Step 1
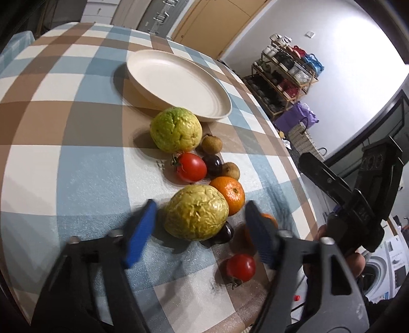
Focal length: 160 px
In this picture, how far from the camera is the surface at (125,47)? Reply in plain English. It's roughly 9.9 inches from the lens.
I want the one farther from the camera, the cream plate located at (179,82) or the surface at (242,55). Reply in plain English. The surface at (242,55) is the more distant one.
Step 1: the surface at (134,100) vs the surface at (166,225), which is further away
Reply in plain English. The surface at (134,100) is farther.
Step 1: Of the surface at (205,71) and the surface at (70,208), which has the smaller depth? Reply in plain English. It's the surface at (70,208).
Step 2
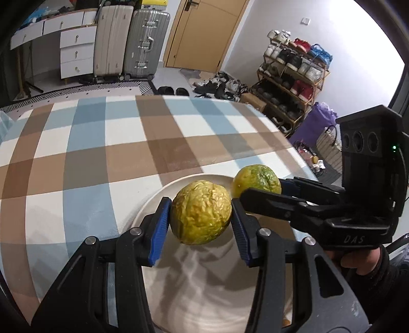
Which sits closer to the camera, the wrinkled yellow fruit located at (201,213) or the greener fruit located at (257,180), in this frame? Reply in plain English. It looks like the wrinkled yellow fruit is nearer.
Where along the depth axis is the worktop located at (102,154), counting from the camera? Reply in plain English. The worktop located at (102,154) sits about 7.4 inches away.
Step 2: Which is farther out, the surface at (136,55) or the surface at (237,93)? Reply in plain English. The surface at (237,93), it's more distant.
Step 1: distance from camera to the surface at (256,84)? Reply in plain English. Approximately 62.8 inches.
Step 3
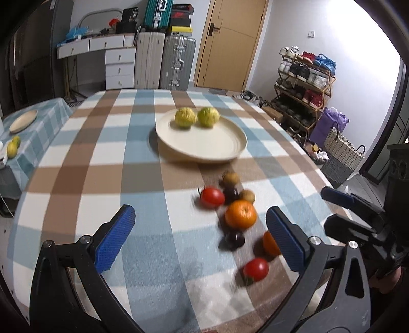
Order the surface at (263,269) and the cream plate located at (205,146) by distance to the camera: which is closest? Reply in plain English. The surface at (263,269) is nearer.
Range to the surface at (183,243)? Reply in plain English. Roughly 6.8 inches from the viewpoint.
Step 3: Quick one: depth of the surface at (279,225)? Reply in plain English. I'd say 3.4 inches.
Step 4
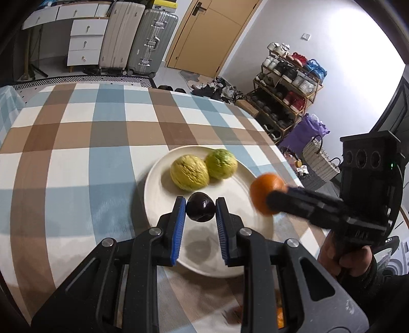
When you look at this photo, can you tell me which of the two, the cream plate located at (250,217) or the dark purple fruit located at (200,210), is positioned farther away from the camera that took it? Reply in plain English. I think the cream plate.
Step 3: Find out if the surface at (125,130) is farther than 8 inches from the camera yes
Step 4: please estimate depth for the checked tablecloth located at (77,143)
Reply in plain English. About 7.2 inches.
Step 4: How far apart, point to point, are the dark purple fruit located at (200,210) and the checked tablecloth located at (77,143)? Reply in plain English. It's about 8.2 inches.
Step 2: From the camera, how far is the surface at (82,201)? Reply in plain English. 5.4 inches.
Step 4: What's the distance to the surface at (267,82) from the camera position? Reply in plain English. Roughly 57.2 inches.
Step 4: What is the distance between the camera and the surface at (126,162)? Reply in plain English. I'd estimate 8.2 inches.
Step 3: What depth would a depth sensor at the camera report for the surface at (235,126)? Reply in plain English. Roughly 14.9 inches from the viewpoint.
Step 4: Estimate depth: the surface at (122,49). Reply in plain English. Estimated at 41.6 inches.
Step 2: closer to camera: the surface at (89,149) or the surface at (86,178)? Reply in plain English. That's the surface at (86,178).
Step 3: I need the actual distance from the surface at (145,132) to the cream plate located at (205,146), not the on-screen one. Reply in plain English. They're about 5.3 inches apart.
